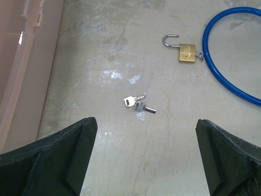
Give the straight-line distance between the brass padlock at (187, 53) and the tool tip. Right now, the brass padlock at (187, 53) is 10.1 in from the gripper tips.
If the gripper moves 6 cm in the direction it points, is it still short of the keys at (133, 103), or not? yes
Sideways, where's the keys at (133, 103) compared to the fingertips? The left-right offset of the keys at (133, 103) with respect to the end effector is 1.3 in left.
